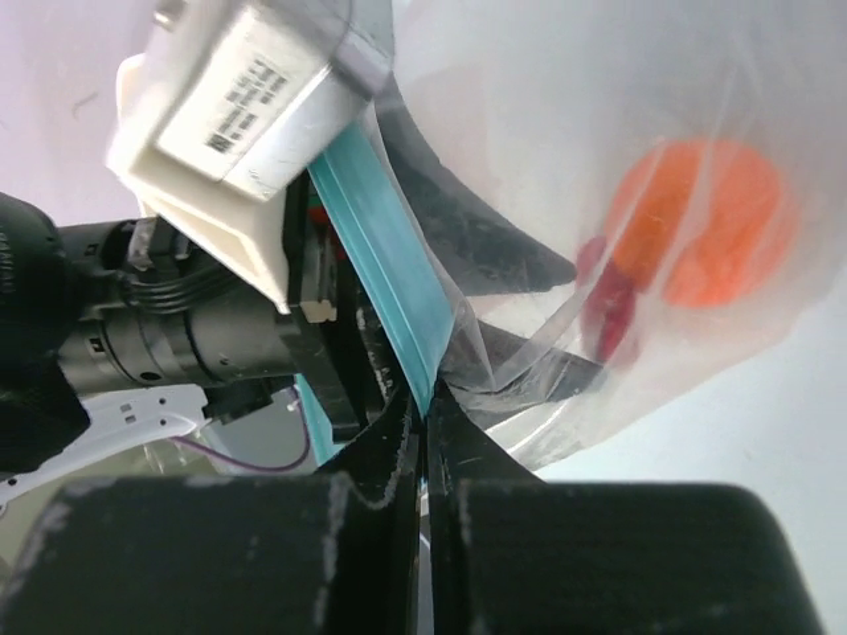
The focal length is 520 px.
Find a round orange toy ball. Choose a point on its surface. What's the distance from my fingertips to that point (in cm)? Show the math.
Where the fingertips would meet: at (425, 379), depth ≈ 14.9 cm
Round orange toy ball: at (719, 185), depth ≈ 25.8 cm
Forward = object depth − fingertip depth = 25.8 − 14.9 = 10.9 cm
Right of the fingertips ≈ 14.7 cm
Down from the fingertips ≈ -8.5 cm
Distance = √(forward² + right² + down²) = √(10.9² + 14.7² + (-8.5)²) = 20.2 cm
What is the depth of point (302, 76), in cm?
9.0
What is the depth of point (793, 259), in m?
0.246
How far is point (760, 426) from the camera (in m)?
0.280
